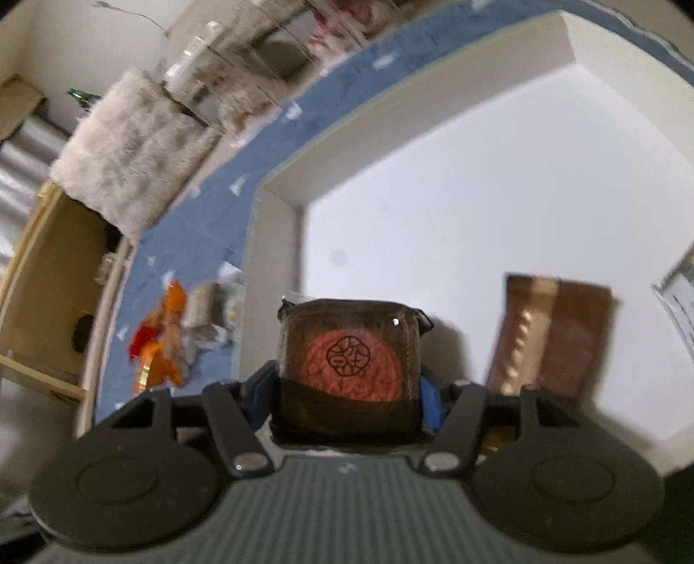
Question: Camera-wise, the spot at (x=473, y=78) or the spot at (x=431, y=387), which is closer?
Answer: The spot at (x=431, y=387), by the look of it.

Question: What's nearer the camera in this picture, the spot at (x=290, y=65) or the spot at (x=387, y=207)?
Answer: It's the spot at (x=387, y=207).

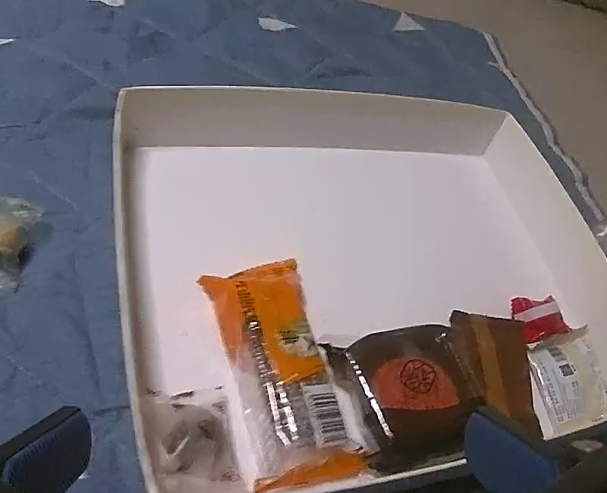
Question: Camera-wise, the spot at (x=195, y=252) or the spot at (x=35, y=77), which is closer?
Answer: The spot at (x=195, y=252), by the look of it.

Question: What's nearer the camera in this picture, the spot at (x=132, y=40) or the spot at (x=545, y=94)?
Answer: It's the spot at (x=132, y=40).

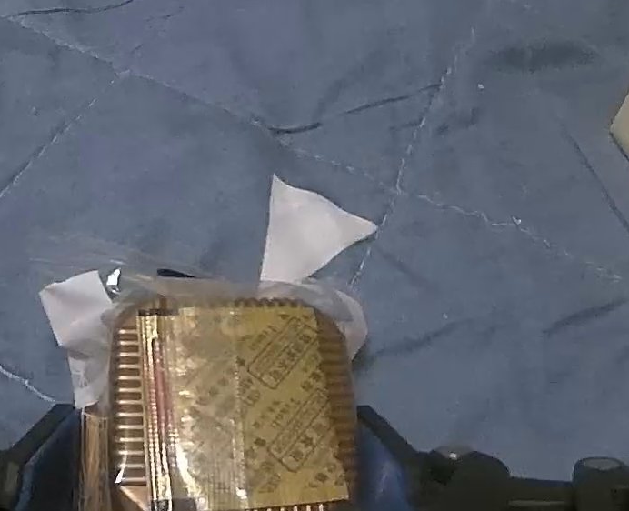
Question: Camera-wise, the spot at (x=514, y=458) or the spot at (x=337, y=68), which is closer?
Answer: The spot at (x=514, y=458), by the look of it.

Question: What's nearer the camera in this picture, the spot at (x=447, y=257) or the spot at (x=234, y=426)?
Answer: It's the spot at (x=234, y=426).

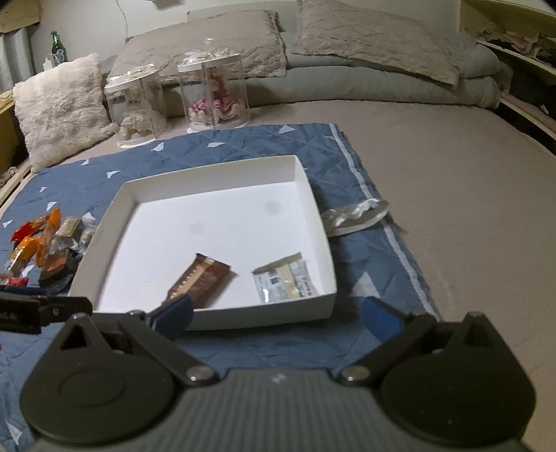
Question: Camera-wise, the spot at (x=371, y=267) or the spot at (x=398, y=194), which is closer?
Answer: The spot at (x=371, y=267), by the look of it.

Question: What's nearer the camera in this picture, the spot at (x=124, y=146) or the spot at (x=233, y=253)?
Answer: It's the spot at (x=233, y=253).

